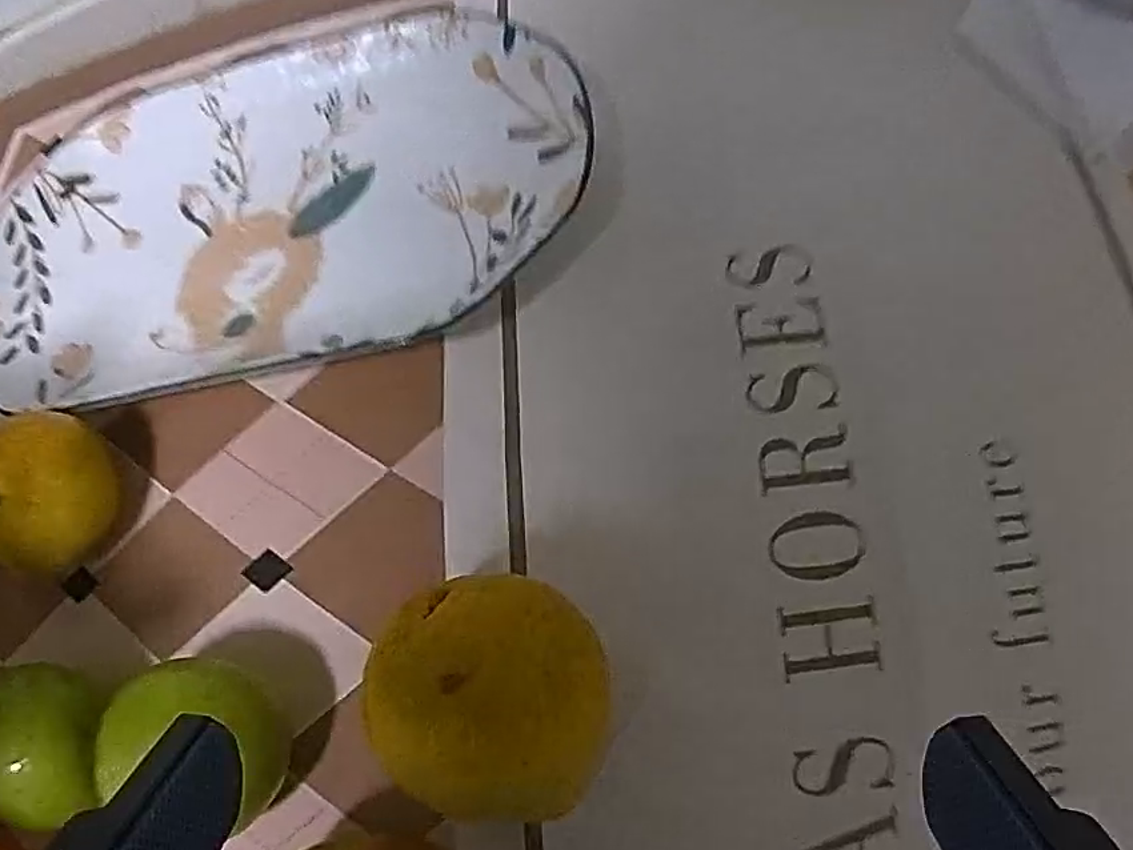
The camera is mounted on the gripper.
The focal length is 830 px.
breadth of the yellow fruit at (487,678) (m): 0.058
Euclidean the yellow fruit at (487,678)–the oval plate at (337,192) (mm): 206
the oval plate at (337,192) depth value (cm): 29.2
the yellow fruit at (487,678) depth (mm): 177
